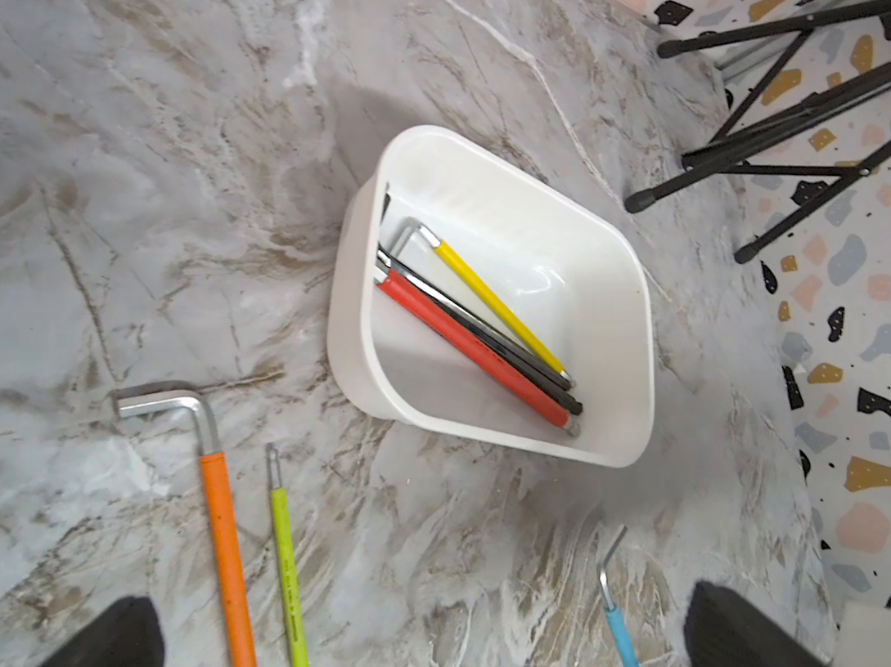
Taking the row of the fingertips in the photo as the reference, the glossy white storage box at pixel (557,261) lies above it.
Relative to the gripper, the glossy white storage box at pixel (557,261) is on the right.
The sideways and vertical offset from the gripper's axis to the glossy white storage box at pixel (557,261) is 10.4 centimeters to the right and 7.8 centimeters down.
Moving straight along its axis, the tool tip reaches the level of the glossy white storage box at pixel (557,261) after 34.1 centimeters.
